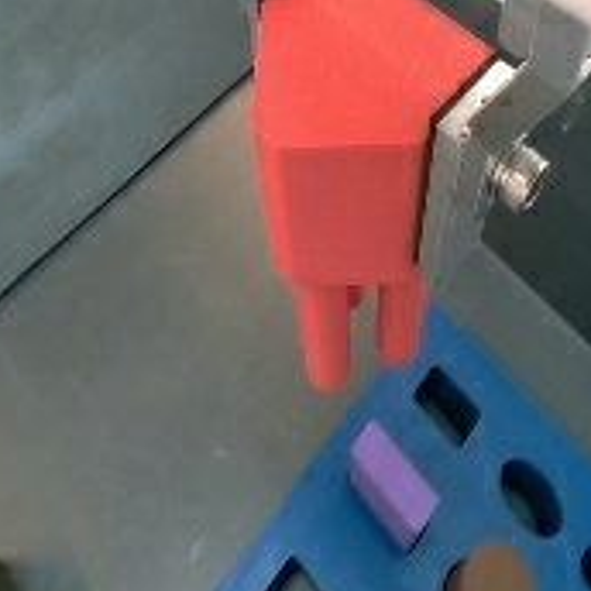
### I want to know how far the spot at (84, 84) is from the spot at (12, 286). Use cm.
Around 15.1 centimeters, point to point.

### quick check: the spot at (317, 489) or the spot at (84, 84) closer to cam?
The spot at (317, 489) is closest.

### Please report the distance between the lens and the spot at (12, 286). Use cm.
I'd say 49.3 centimeters.

